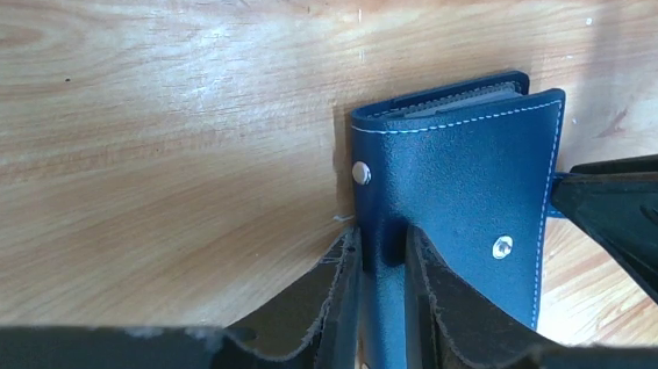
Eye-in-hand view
Input: If I wanted my jaws lined up with the card holder near (456, 143), how far would I slide sideways?
Output: 0.022 meters to the right
Input: How far must you still advance to be level with the card holder near (456, 143)?
Output: 0.019 meters
